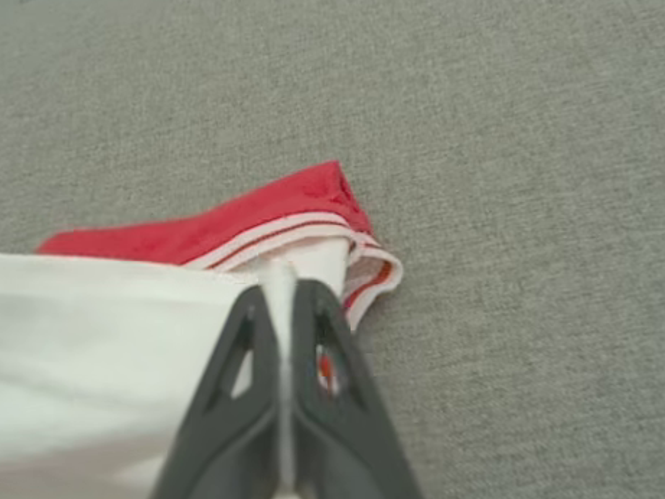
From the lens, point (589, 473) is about 15.9 centimeters away.
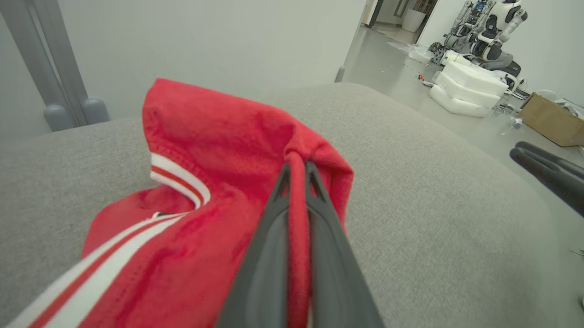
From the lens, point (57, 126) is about 44.6 centimeters away.
